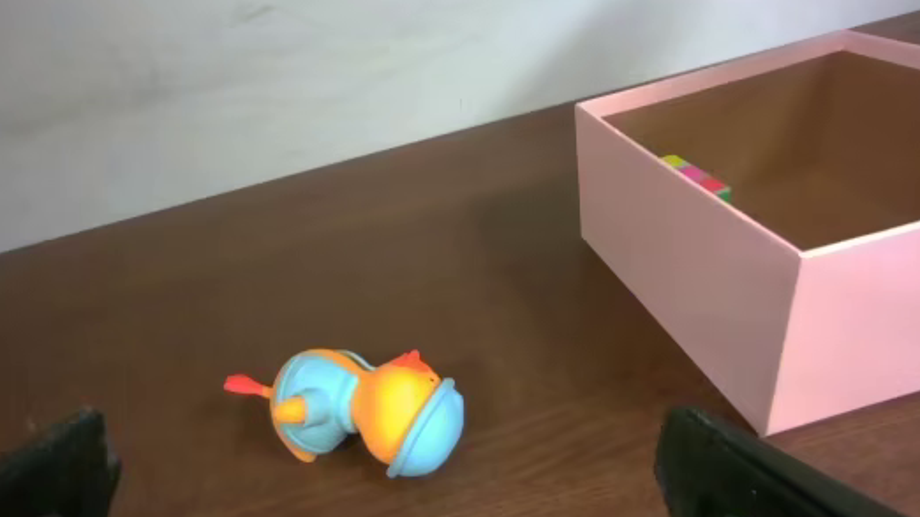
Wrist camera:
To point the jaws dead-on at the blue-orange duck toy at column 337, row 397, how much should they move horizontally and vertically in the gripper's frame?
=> 0.026 meters left and 0.120 meters down.
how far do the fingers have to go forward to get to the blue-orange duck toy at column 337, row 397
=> 0.143 meters.
